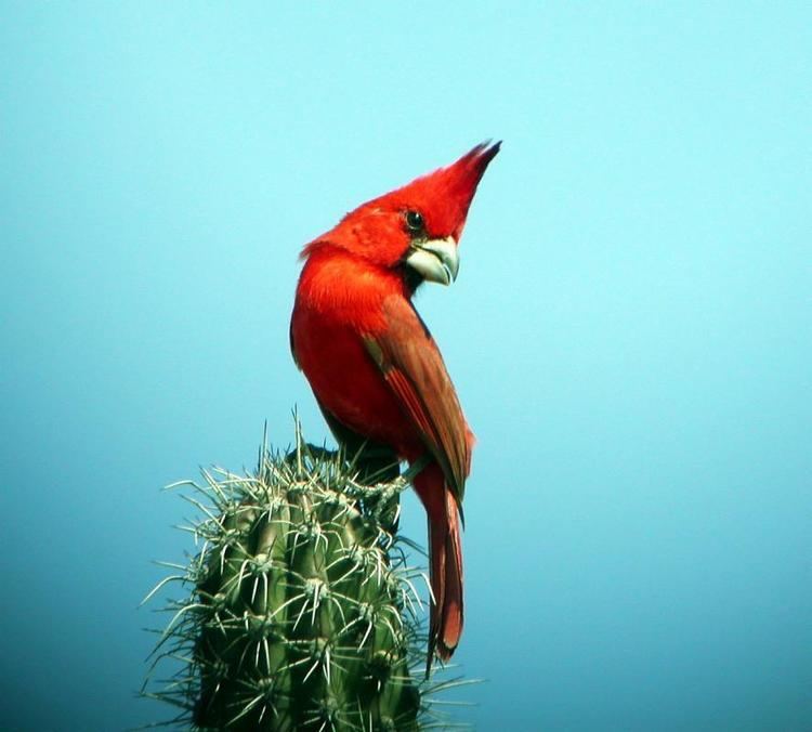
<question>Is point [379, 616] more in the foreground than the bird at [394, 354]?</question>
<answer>Yes.</answer>
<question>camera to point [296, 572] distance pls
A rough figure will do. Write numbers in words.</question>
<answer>Seventeen inches.</answer>
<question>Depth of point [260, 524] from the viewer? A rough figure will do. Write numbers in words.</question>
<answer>Seventeen inches.</answer>
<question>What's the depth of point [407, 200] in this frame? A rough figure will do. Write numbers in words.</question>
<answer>Twenty-two inches.</answer>
